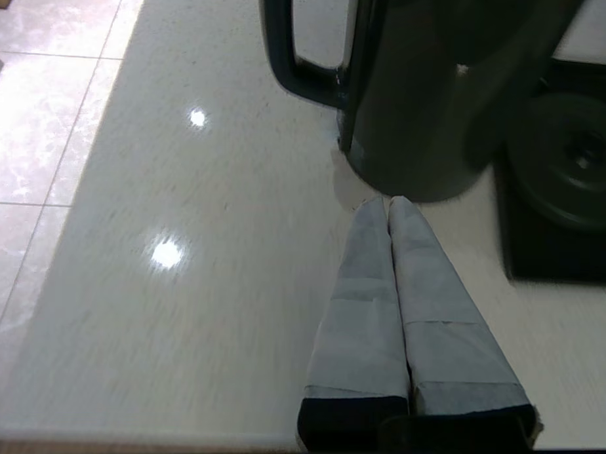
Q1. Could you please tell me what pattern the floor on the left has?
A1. The floor is laid with tiles separated by thin, darker lines.

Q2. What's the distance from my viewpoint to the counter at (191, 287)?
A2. 33.8 centimeters

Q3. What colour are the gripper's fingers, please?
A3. The gripper's fingers are mostly light grey.

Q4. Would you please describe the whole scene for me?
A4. The camera looks down on a glossy, light-coloured counter with a dark kettle standing on it, and a black base sits to the right. The gripper's two tapered fingers point towards the kettle from the bottom of the view. Part of a floor is visible on the left, and two bright lights reflect off the counter.

